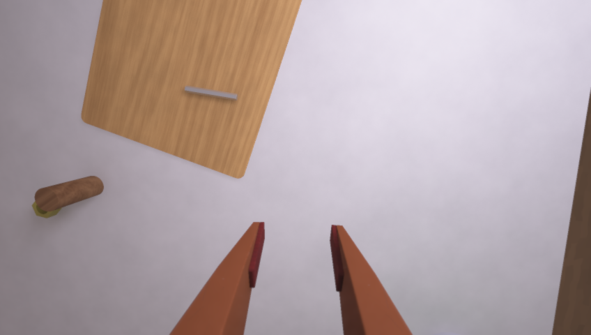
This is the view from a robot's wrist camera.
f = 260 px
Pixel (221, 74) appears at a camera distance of thirty-one centimetres.
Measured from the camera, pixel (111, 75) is thirty-two centimetres away.
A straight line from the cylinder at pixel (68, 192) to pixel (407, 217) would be forty-one centimetres long.
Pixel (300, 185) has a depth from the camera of thirty-three centimetres.
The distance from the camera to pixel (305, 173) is thirty-three centimetres.
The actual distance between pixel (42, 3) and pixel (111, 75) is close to eleven centimetres.
